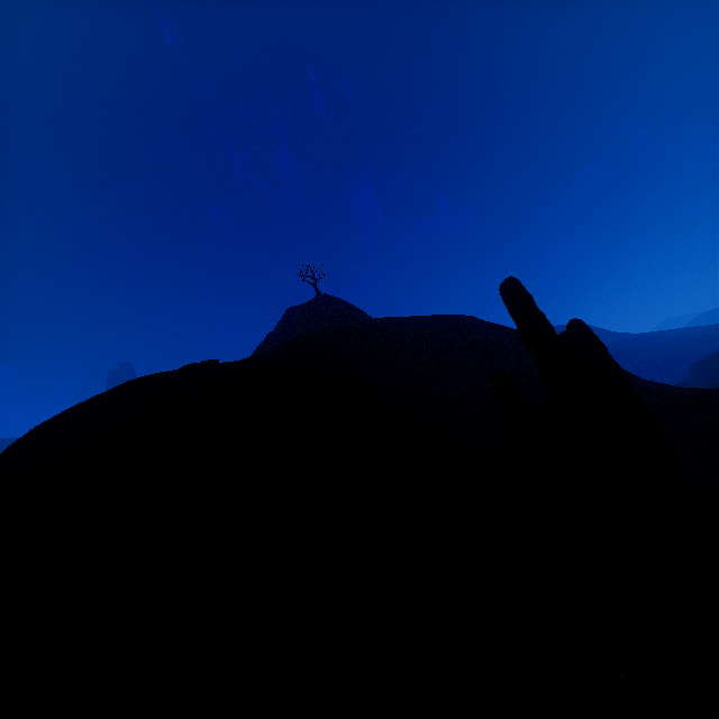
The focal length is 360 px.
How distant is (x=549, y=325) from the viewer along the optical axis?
4.74 meters

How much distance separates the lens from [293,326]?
3241cm

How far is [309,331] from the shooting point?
28.1 meters

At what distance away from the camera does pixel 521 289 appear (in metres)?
4.94

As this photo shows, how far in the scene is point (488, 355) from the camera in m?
22.2

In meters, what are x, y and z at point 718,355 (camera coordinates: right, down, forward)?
(56.63, -0.62, 56.72)

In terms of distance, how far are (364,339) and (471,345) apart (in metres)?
7.68

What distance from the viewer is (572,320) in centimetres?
498

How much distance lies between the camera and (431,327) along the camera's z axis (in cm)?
2452

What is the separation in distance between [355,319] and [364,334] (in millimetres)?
10142

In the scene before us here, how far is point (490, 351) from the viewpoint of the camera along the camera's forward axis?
22438 millimetres

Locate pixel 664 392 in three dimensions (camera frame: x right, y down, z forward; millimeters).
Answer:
(14662, 1593, 17281)

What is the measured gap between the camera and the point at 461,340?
2333 centimetres

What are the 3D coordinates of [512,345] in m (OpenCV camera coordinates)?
(9.78, -0.90, 22.94)
